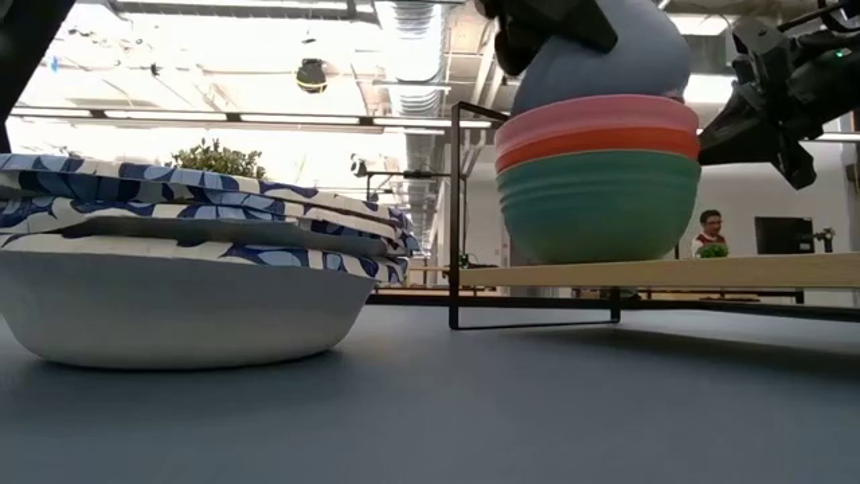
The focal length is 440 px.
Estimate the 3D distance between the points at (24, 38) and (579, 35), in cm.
45.1
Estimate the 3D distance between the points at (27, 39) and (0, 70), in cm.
3.4
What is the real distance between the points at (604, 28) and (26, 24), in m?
0.460
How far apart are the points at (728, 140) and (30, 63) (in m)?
0.628
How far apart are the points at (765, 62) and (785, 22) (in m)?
0.109
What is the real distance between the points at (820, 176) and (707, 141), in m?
0.123
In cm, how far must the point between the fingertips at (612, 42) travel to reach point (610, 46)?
0.3
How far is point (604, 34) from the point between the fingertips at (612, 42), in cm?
0.8
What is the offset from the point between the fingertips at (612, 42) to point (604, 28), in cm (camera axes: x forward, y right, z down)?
-0.4, -0.6, -0.7
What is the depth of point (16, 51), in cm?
37.1
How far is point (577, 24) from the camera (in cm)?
27.5
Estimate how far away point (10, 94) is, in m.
0.382
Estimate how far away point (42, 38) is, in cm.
38.3
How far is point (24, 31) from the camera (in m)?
0.370
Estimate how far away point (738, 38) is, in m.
0.358
